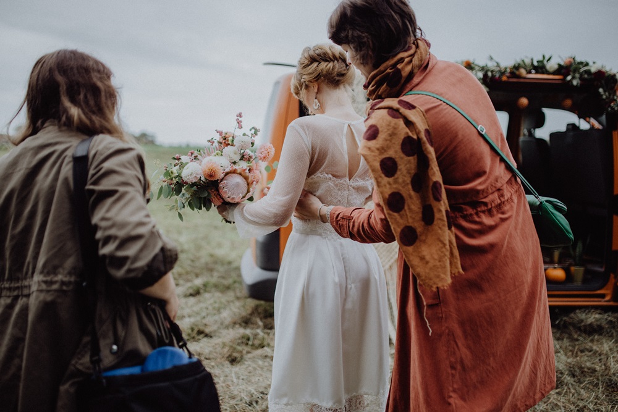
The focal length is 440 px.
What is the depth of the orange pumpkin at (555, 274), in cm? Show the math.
Edges: (545, 274), (566, 274)
Actual size ≈ 22.7 cm
Size in pixels = 566 - 545 = 21 px
Depth = focal length * actual size / size in pixels = 440 * 22.7 / 21 = 475.6 cm
